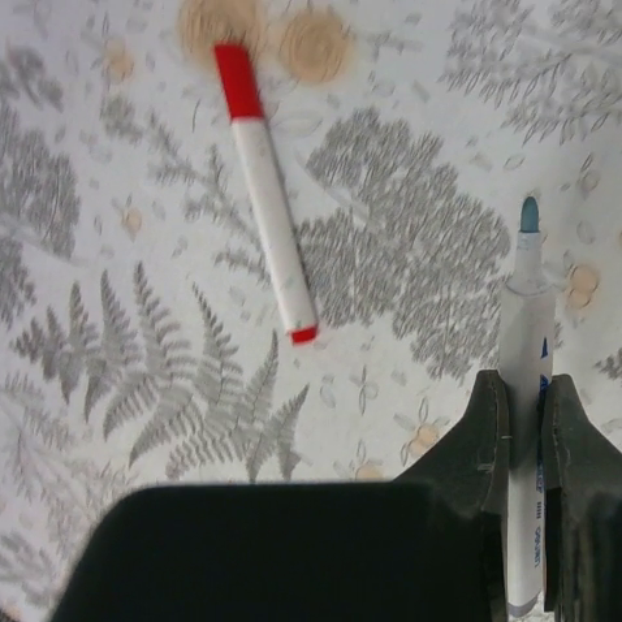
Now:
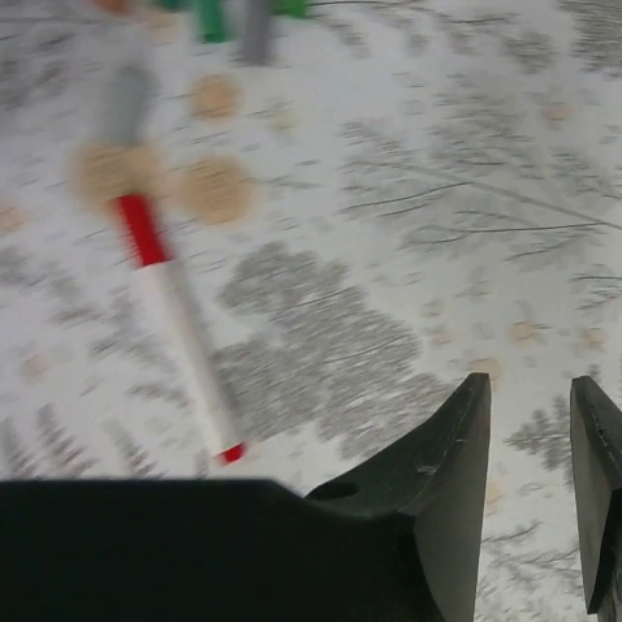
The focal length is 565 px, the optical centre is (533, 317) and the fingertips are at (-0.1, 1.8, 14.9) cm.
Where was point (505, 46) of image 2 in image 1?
out of view
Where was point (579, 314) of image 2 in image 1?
out of view
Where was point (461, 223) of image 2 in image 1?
[575, 100]
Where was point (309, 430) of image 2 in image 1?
[383, 322]
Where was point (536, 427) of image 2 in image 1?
out of view
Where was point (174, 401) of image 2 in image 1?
[254, 273]
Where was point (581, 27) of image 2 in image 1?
out of view
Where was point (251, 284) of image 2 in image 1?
[341, 153]
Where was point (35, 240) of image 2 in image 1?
[141, 90]
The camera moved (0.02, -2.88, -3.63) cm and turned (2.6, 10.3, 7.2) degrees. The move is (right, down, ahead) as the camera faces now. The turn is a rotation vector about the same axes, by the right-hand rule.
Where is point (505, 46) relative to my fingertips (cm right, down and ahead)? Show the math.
Same point in image 1: out of view, so can't triangulate
Depth ≈ 23.7 cm
Right of the camera = (x − centre x) × depth ÷ focal length = (505 − 533) × 23.7 ÷ 565 = -1.2 cm
Down from the camera = (y − centre y) × depth ÷ focal length = (46 − 317) × 23.7 ÷ 565 = -11.4 cm
From the fingertips = (right, down, depth) − fingertips = (-1.2, -11.4, 23.7) − (-0.1, 1.8, 14.9) = (-1.1, -13.2, 8.8) cm
Would closing now pinch that exact spot? no
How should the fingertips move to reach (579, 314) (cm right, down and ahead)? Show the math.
Same point in image 1: out of view, so can't triangulate
Depth ≈ 25.5 cm
Right of the camera = (x − centre x) × depth ÷ focal length = (579 − 533) × 25.5 ÷ 565 = 2.1 cm
Down from the camera = (y − centre y) × depth ÷ focal length = (314 − 317) × 25.5 ÷ 565 = -0.1 cm
From the fingertips = (right, down, depth) − fingertips = (2.1, -0.1, 25.5) − (-0.1, 1.8, 14.9) = (2.2, -1.9, 10.6) cm
Would closing now pinch that exact spot? no
